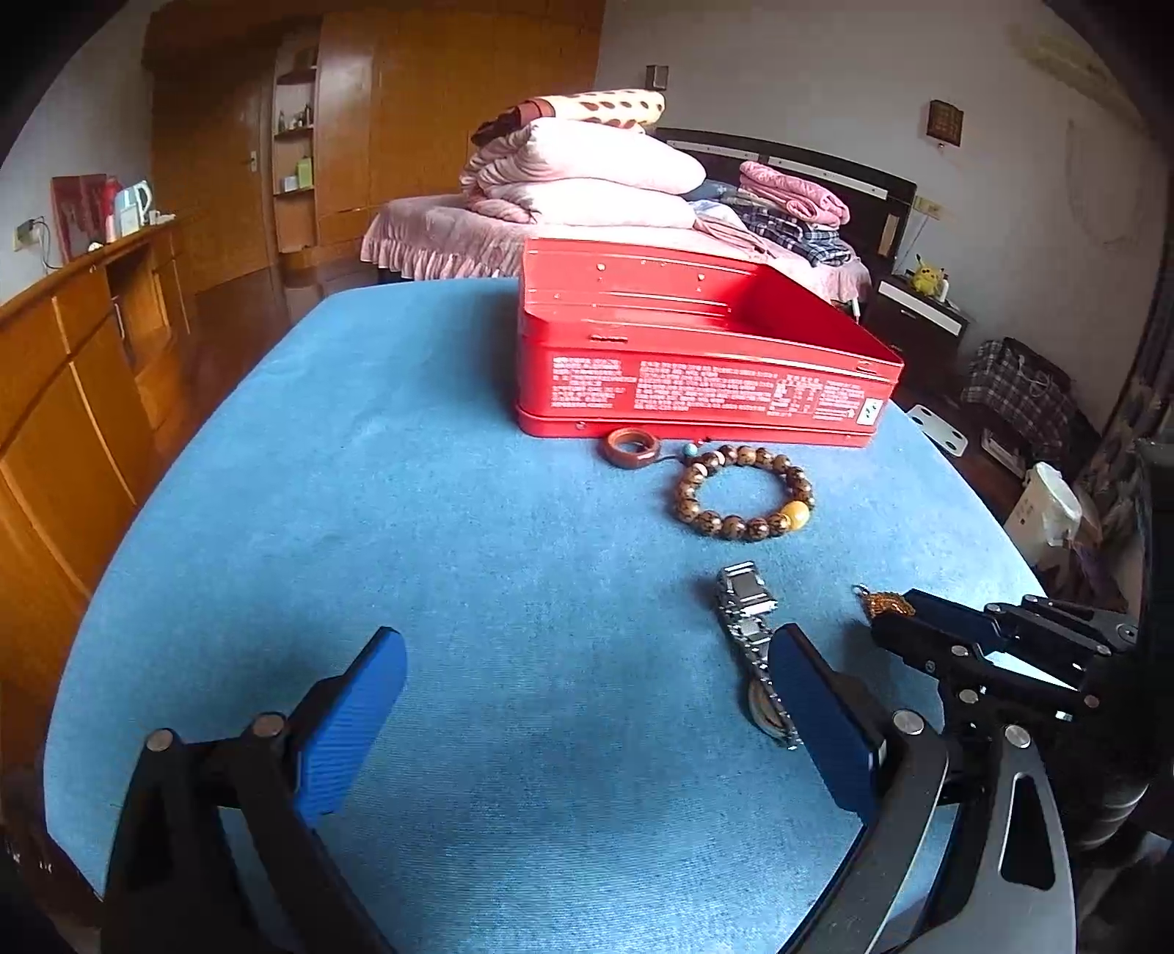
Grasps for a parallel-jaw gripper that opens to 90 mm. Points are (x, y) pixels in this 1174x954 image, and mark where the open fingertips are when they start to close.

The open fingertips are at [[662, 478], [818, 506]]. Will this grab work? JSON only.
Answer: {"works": true}

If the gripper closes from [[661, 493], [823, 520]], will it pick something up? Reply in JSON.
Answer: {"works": true}

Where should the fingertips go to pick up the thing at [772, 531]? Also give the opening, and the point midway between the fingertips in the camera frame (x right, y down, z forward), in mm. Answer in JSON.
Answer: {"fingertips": [[659, 488], [816, 499]], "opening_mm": 89, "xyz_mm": [79, -3, 218]}

